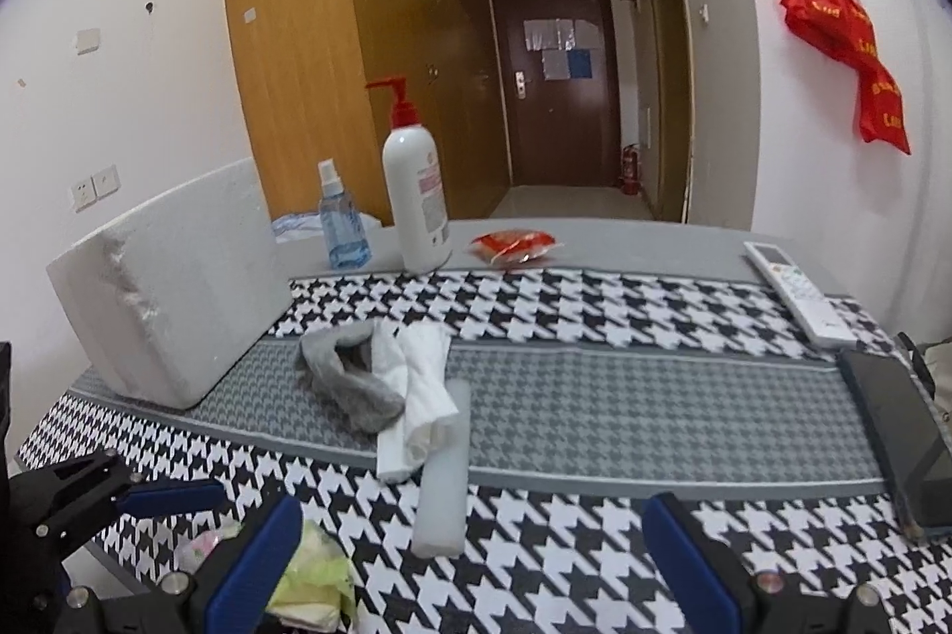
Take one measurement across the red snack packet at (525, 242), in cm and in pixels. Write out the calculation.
Real size ≈ 7.5 cm
Opposite edges: (479, 255), (552, 236)
Size in pixels = sqrt((552 - 479)^2 + (255 - 236)^2) = 75 px
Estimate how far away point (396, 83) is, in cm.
30.2
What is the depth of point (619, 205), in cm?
288.1
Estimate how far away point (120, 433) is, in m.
0.265
